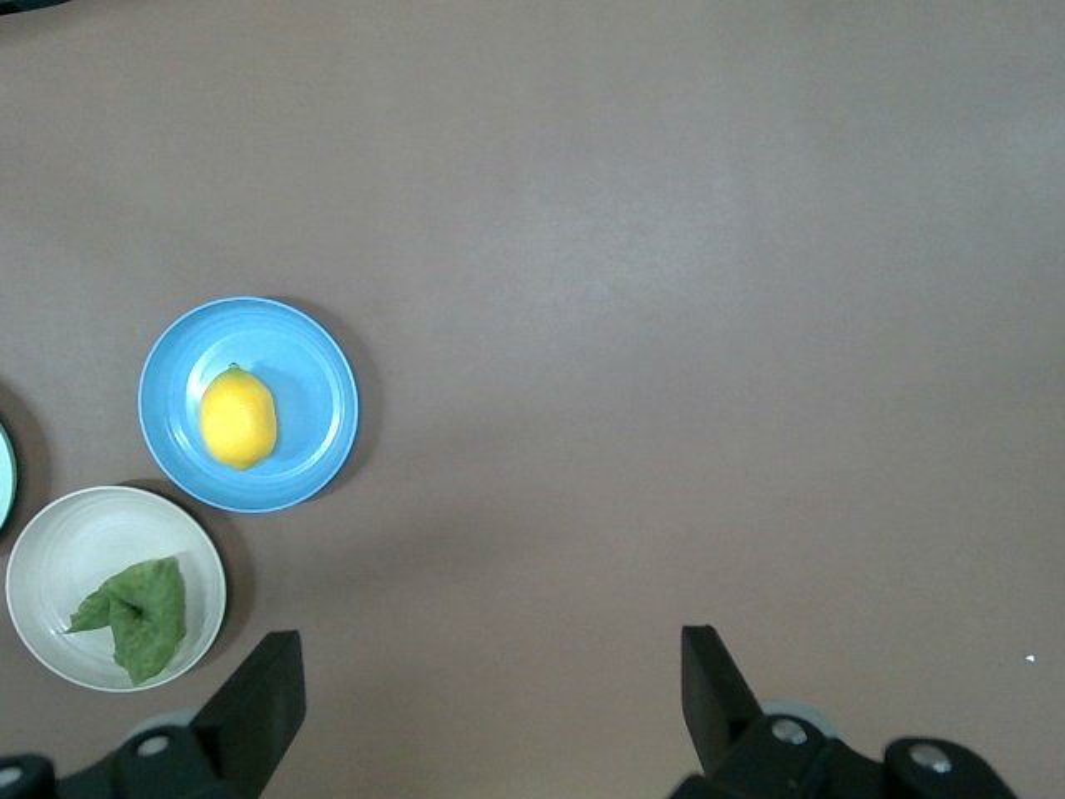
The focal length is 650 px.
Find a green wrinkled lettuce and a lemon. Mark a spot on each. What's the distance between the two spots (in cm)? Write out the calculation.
Green wrinkled lettuce: at (138, 603), depth ≈ 59.1 cm
Lemon: at (238, 420), depth ≈ 54.2 cm
Difference in the image plane ≈ 20.7 cm
Depth difference = 59.1 − 54.2 = 4.9 cm
Total distance = √(difference in the image plane² + depth difference²) = √(20.7² + 4.9²) = 21.3 cm
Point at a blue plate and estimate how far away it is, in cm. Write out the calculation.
Position in the image: (272, 340)
Opposite edges: (138, 404), (356, 404)
Apparent size = 356 − 138 = 218 px
True size ≈ 19.4 cm
Distance = focal length × true size / apparent size = 650 × 19.4 / 218 = 57.8 cm
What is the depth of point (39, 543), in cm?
59.0
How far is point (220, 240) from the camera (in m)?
0.591
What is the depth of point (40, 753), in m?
0.633
